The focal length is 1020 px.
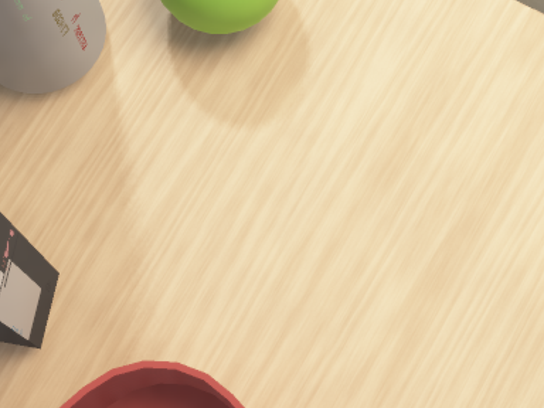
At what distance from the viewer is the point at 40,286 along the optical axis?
1.444 feet

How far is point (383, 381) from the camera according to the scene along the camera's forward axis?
17.53 inches

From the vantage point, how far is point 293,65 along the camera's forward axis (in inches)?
19.46

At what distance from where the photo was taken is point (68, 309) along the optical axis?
0.46m

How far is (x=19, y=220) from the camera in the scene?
1.557 ft

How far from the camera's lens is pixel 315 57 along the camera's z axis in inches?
19.50
